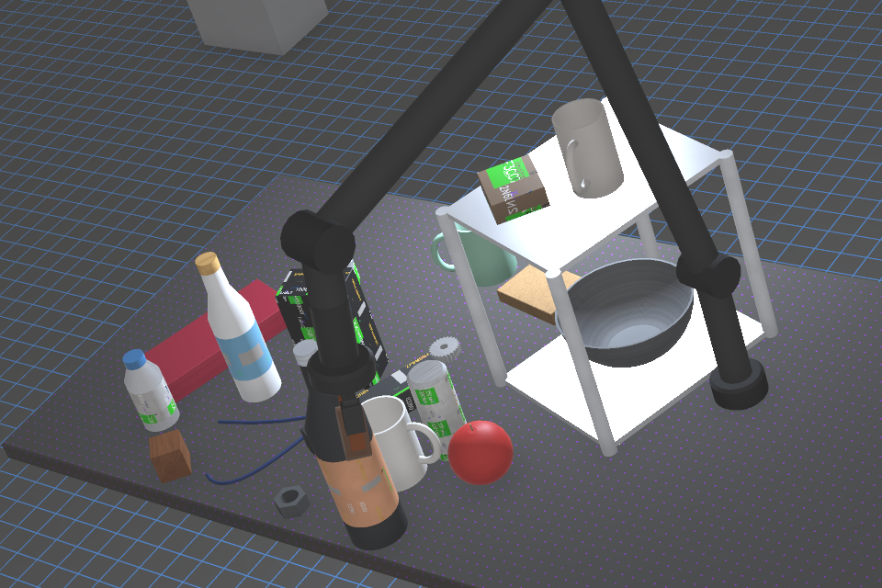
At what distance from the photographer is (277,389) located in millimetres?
3199

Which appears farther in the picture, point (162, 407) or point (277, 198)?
point (277, 198)

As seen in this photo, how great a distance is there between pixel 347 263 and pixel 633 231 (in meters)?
2.343

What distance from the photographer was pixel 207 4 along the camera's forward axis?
5.698 meters

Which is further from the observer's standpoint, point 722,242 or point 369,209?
point 722,242

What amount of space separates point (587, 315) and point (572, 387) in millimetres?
114

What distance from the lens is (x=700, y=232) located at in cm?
274.1

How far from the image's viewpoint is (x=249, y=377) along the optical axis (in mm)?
3168

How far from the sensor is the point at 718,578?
105.07 inches

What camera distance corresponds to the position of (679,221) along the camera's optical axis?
8.931 feet

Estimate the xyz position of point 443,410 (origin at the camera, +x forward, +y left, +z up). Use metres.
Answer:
(2.920, -0.003, -0.147)

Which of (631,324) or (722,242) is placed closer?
(631,324)

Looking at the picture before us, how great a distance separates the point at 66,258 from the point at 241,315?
7.068 feet

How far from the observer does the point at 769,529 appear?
8.887ft

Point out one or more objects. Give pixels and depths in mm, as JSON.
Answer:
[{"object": "bottle", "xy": [149, 392], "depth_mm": 3167}, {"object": "nut", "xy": [291, 502], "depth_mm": 2967}]

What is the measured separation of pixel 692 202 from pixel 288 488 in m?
0.669

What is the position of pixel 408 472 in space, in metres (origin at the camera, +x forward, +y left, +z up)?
(2.943, 0.042, -0.228)

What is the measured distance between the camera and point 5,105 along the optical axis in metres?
5.868
